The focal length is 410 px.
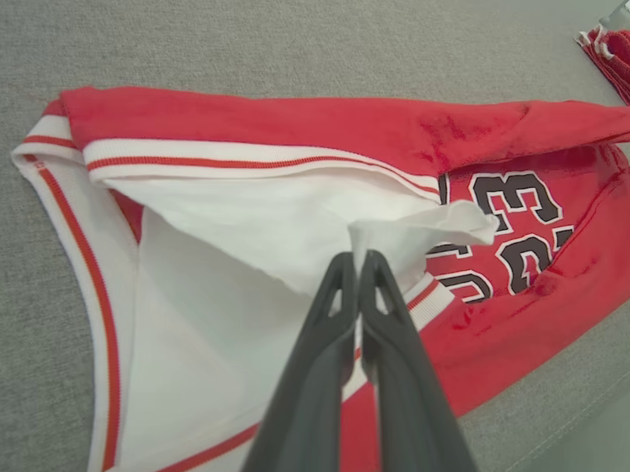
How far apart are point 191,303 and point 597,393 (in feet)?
0.886

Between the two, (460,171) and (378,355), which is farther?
(460,171)

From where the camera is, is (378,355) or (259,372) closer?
(378,355)

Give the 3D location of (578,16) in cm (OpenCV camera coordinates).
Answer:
(36.0, -30.2, 51.9)

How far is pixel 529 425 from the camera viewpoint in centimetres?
22.0

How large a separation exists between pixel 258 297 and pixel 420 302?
0.250 ft

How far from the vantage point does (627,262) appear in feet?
0.883

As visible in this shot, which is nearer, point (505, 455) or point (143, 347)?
point (143, 347)

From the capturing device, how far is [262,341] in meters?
0.162

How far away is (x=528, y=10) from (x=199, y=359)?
51.7 cm

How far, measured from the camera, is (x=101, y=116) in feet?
0.504

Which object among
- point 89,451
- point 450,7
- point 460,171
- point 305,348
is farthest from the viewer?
point 450,7

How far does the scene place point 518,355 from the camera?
20.6 cm

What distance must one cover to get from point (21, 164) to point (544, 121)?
28.5 centimetres

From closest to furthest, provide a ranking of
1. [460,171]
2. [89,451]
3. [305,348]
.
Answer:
[305,348]
[89,451]
[460,171]

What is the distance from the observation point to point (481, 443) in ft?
0.660

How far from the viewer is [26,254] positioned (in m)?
0.153

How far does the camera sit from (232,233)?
0.505ft

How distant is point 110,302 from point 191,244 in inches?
1.46

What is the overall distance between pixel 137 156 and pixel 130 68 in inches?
3.20

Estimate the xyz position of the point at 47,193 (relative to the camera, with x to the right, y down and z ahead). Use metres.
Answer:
(-0.104, -0.017, 0.161)

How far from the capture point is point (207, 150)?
0.530ft

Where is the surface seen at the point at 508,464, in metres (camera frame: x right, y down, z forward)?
(0.106, 0.126, 0.209)
